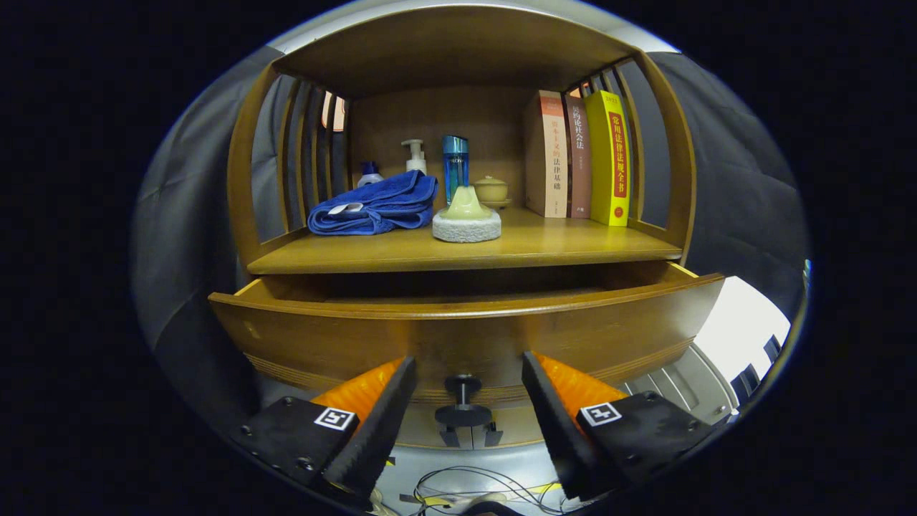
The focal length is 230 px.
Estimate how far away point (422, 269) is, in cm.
20.6
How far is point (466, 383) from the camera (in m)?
0.142
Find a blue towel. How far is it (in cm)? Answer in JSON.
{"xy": [396, 199], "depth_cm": 30.7}
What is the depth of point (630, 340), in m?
0.145
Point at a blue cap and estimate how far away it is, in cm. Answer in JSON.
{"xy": [453, 142], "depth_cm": 41.5}
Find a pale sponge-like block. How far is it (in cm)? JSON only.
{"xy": [453, 230], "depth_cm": 24.0}
